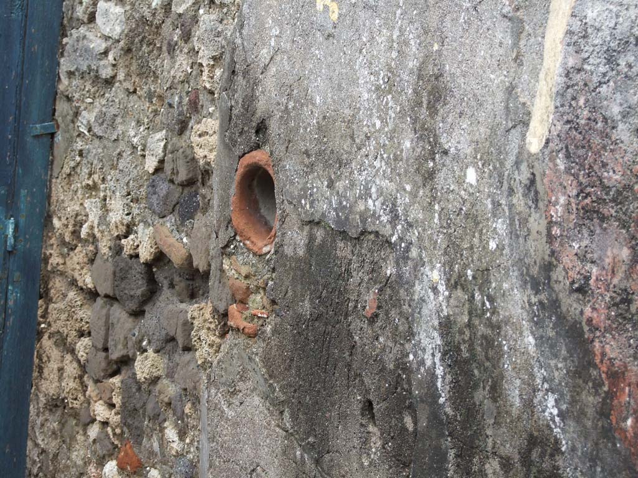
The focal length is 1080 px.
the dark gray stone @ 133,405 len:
10 cm.
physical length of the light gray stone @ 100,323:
7 cm.
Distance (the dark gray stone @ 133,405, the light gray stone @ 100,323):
14 cm.
